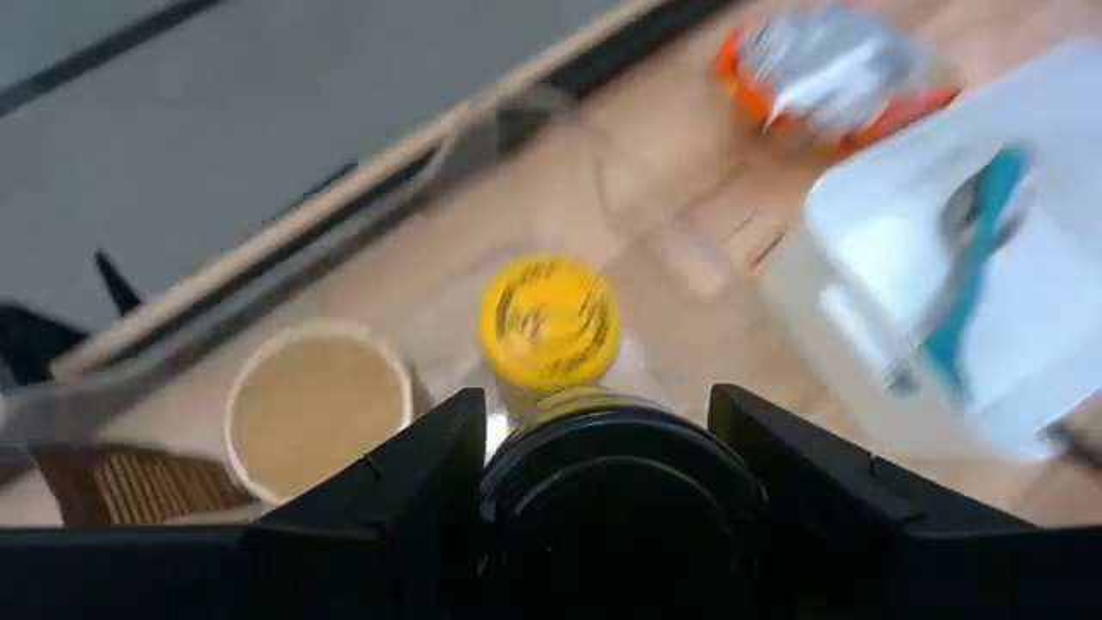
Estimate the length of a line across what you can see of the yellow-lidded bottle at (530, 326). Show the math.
Physical size ~ 4.8 cm
Edges: (479, 326), (620, 326)
Apparent size = 620 - 479 = 141 px
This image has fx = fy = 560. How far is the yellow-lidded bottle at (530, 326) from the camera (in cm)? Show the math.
Depth = focal length * physical size / apparent size = 560 * 4.8 / 141 = 19.1 cm
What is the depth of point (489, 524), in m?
0.070
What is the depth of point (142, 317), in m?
0.293
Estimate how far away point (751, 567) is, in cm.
7.2
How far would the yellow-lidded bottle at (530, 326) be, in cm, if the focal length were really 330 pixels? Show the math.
Depth = focal length * physical size / apparent size = 330 * 4.8 / 141 = 11.2 cm
